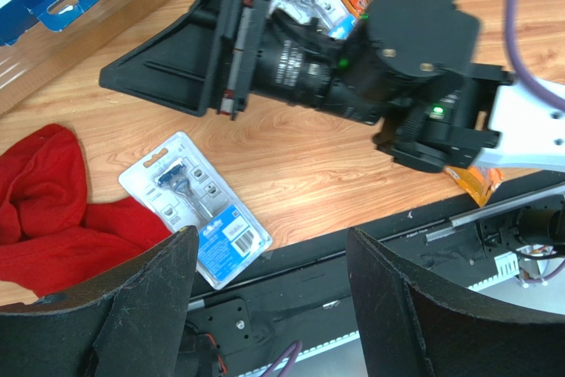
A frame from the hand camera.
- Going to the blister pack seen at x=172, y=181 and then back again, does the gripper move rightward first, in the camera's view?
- No.
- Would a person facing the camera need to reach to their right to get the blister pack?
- Yes.
